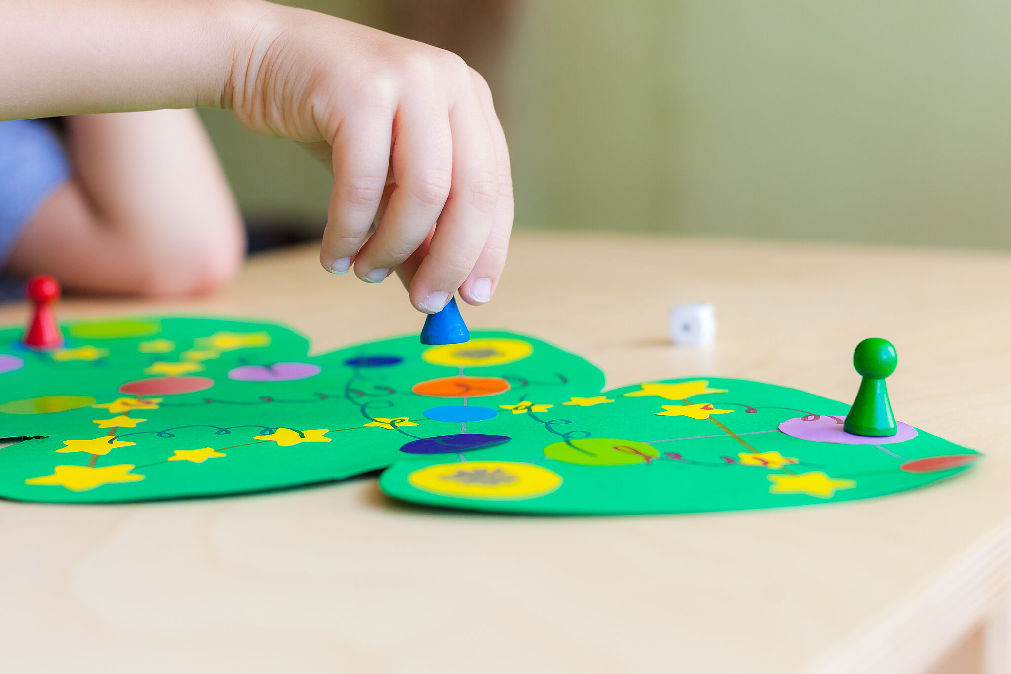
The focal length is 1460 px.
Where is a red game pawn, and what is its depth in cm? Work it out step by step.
Location: (44, 313)
Endpoints: (44, 274), (44, 348)
Size in pixels = 348 - 274 = 74 px
Real size ≈ 2.5 cm
Depth = focal length × real size / size in pixels = 1460 × 2.5 / 74 = 49.3 cm
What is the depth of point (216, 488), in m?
0.33
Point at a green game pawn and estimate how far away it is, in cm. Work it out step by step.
Location: (873, 390)
Endpoints: (870, 436), (876, 337)
Size in pixels = √((876 - 870)² + (436 - 337)²) = 99 px
Real size ≈ 2.3 cm
Depth = focal length × real size / size in pixels = 1460 × 2.3 / 99 = 33.9 cm
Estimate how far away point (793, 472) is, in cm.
32.9
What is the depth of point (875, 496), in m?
0.32
